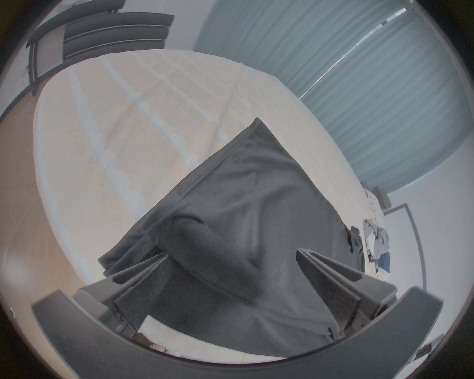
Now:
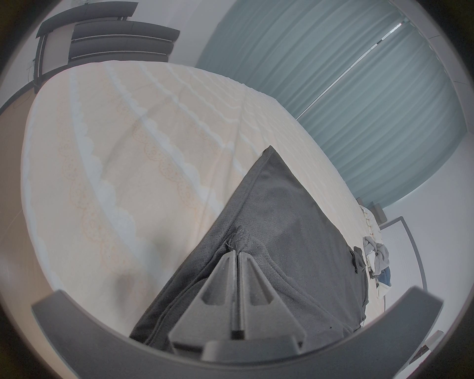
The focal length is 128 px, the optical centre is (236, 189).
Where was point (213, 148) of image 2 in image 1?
[200, 122]
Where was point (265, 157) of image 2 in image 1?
[251, 128]
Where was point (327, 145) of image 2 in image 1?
[331, 126]
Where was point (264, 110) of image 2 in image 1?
[261, 88]
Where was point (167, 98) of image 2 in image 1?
[159, 82]
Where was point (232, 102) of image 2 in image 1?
[225, 81]
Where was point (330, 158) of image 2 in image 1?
[334, 139]
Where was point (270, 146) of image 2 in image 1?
[257, 118]
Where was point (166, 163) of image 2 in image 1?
[156, 134]
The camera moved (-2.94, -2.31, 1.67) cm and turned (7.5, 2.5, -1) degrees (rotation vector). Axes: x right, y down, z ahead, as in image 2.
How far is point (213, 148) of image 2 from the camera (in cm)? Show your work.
Same point in image 1: (200, 122)
Lens distortion: too large to triangulate
Depth ≈ 16.5 cm
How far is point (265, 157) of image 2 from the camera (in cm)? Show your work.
Same point in image 1: (251, 128)
Lens distortion: small
Without the rotation = (251, 128) rotated by (-7.5, -2.5, 1) degrees = (246, 148)
Parallax in x = 246 − 265 = -19 px
Pixels from centre = 246 − 236 = 10 px
Depth = (focal length × move right − pixels from centre × move ahead) ÷ parallax = (128 × (-2.94) − 10 × 1.67) ÷ (-19) = (-376.32 − 16.7) ÷ (-19) = -393.02 ÷ (-19) = 20.7 cm
